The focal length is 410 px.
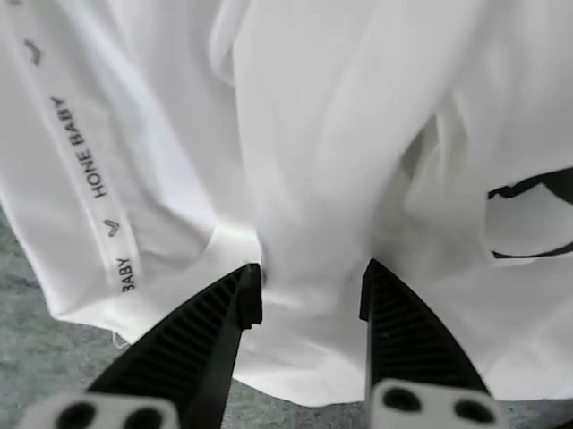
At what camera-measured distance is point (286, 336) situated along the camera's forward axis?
14.8 centimetres

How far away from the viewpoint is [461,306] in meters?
0.135

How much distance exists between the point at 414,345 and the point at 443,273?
0.051 metres

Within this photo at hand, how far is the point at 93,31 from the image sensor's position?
10.6 cm

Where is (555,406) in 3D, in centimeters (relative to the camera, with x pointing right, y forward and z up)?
(13.6, 19.5, -9.4)

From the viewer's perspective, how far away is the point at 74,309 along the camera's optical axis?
124mm

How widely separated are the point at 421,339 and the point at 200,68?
8.6 centimetres

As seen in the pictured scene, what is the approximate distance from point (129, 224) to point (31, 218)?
0.027 meters

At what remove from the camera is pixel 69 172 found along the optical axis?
115 millimetres

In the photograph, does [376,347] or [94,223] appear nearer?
[376,347]

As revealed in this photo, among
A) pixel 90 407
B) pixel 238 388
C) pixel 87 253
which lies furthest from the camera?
pixel 238 388

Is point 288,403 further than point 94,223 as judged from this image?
Yes

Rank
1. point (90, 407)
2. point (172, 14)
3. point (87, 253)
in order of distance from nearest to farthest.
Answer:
point (90, 407) → point (172, 14) → point (87, 253)

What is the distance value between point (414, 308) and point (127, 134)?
92 millimetres

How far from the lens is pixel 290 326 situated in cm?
14.7

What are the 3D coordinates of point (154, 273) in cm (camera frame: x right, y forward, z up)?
(-4.1, 13.8, -2.1)

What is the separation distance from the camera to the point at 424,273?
0.134 m

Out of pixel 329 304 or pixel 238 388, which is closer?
pixel 329 304

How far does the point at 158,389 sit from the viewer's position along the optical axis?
8.2 cm

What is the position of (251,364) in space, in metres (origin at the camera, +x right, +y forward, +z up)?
(-0.009, 0.151, -0.057)

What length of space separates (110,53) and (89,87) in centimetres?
1.2

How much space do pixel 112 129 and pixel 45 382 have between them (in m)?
0.137

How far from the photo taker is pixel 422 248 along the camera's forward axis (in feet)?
0.432
